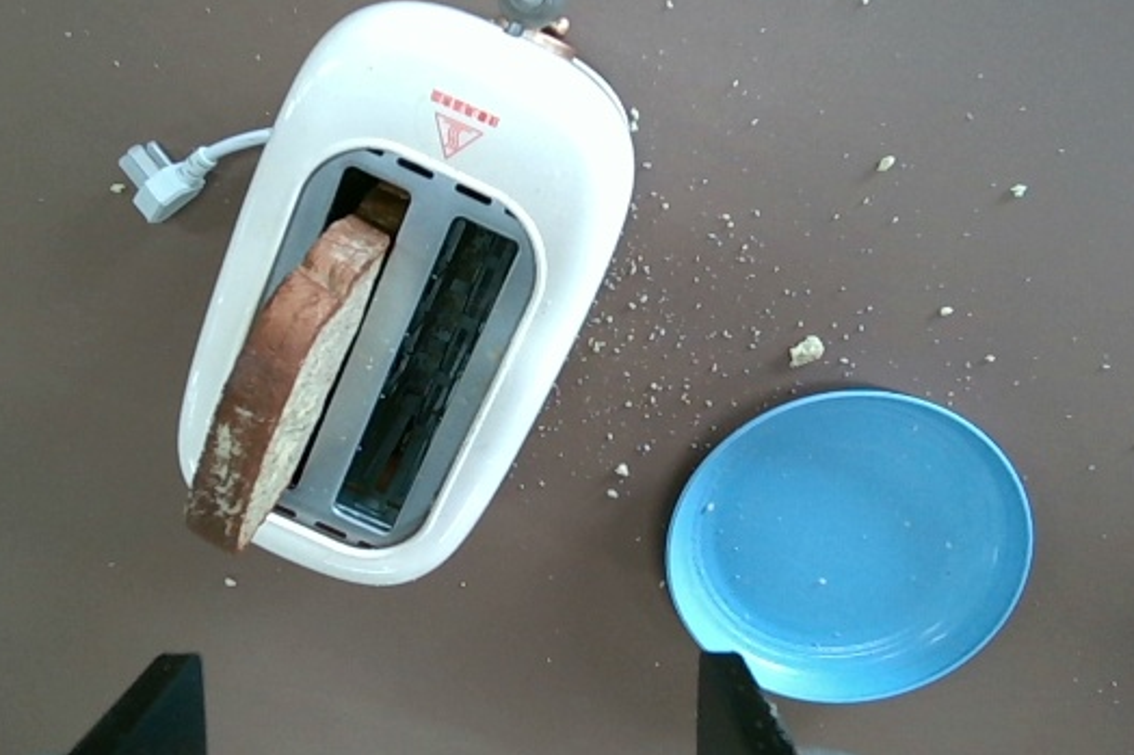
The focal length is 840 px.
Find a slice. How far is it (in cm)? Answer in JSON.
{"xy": [299, 338], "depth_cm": 24.0}
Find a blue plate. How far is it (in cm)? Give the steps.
Position in the image: (853, 533)
Endpoints: (669, 546), (1031, 546)
Size in pixels = 1031 - 669 = 362 px
Real size ≈ 19.6 cm
Distance = focal length * real size / size in pixels = 840 * 19.6 / 362 = 45.5 cm
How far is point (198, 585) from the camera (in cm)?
53.9
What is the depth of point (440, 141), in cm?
28.0
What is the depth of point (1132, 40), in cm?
39.5
